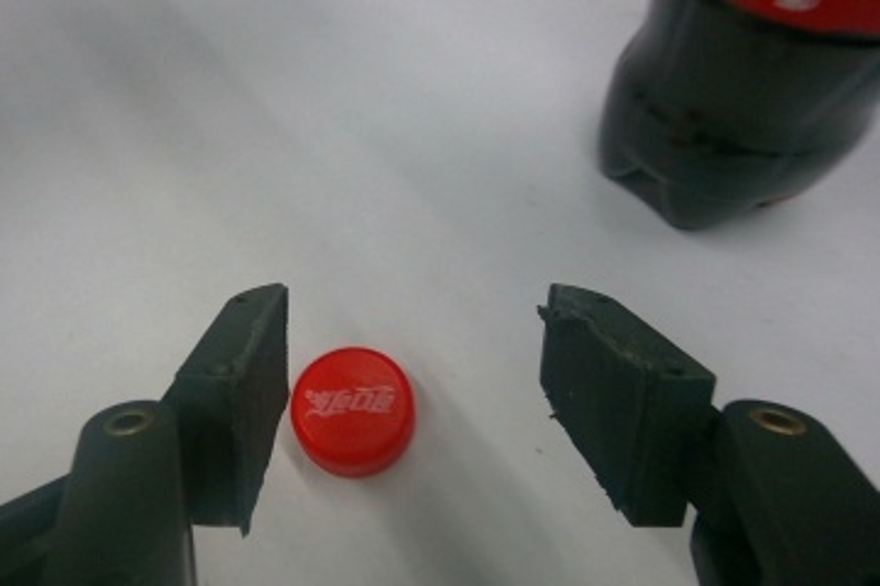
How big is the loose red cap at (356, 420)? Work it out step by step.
Physical span ≈ 2.9 cm
Endpoints: (334, 353), (373, 471)
Span in pixels = √((373 - 334)² + (471 - 353)²) = 124 px
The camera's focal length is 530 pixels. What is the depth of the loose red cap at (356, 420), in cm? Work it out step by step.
Depth = focal length × physical span / span in pixels = 530 × 2.9 / 124 = 12.4 cm
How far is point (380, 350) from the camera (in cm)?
14.3
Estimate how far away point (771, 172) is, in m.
0.127
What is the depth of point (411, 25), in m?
0.212
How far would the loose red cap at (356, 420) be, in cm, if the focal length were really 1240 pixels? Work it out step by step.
Depth = focal length × physical span / span in pixels = 1240 × 2.9 / 124 = 29.0 cm
